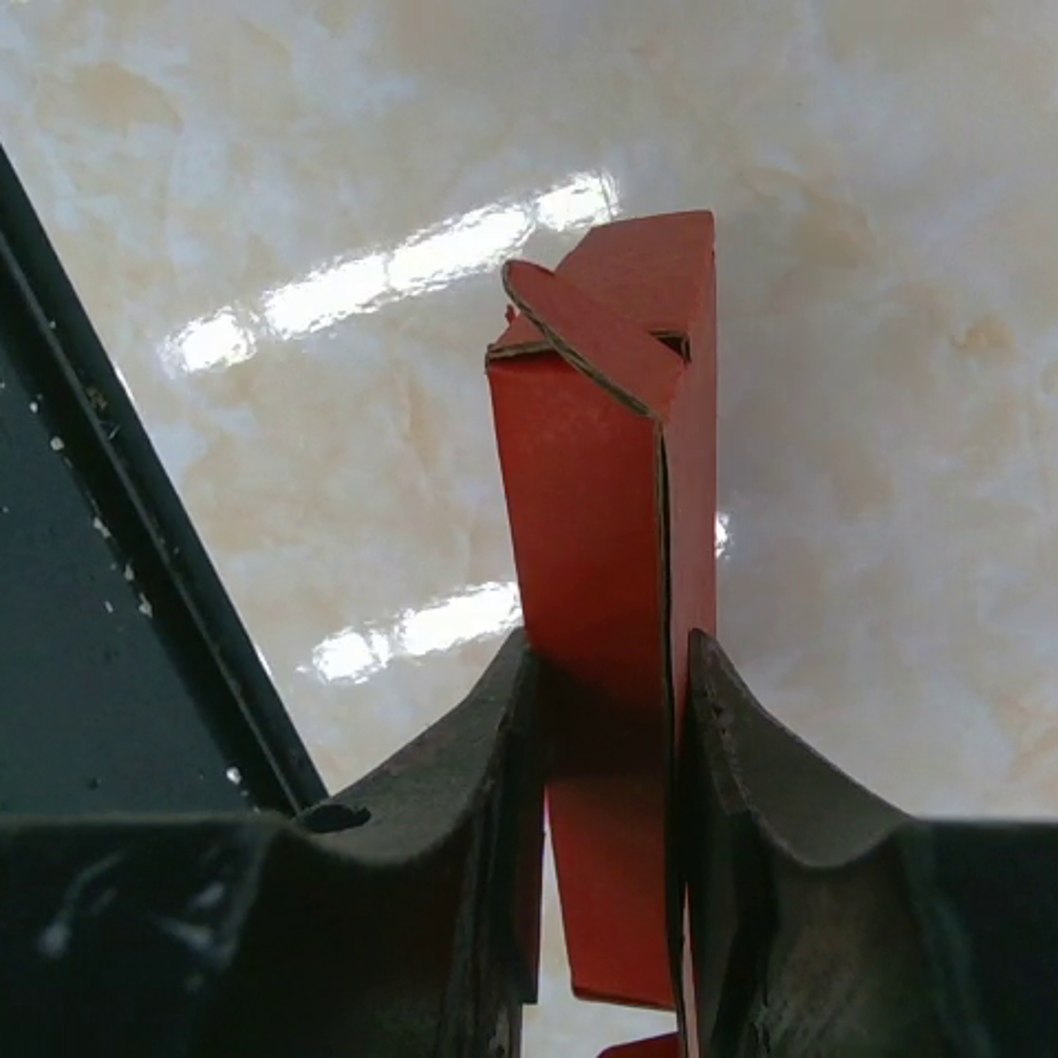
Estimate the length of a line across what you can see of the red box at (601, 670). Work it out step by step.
Real size ≈ 13.6 cm
Opposite edges: (601, 228), (601, 999)
Apparent size = 999 − 228 = 771 px
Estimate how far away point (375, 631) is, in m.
0.234
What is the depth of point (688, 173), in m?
0.204
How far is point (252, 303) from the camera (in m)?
0.208
